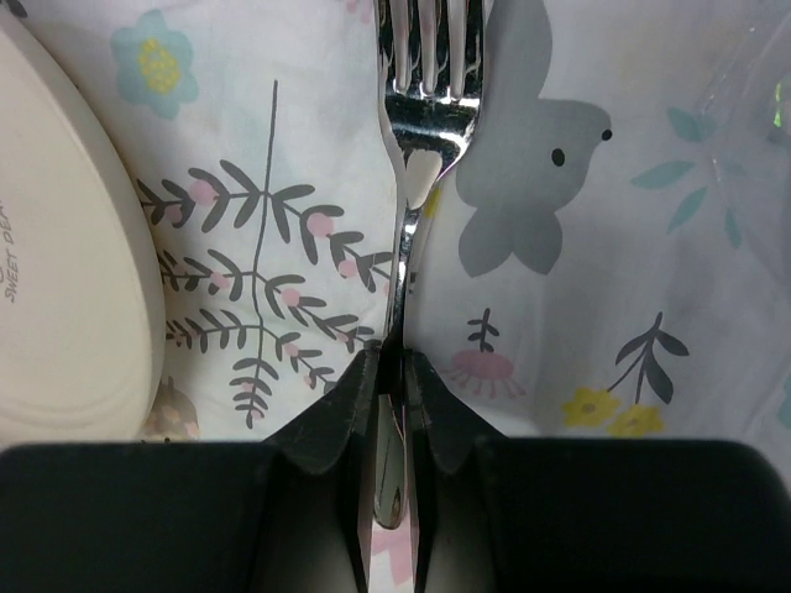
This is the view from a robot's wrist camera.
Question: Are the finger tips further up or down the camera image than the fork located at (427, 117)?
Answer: down

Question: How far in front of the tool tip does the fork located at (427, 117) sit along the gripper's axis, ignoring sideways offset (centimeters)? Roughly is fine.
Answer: about 2cm

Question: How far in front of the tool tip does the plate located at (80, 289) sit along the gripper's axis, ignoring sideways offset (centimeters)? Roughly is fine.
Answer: about 3cm

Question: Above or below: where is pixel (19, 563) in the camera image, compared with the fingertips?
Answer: below

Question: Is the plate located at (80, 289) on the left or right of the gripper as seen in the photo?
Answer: left

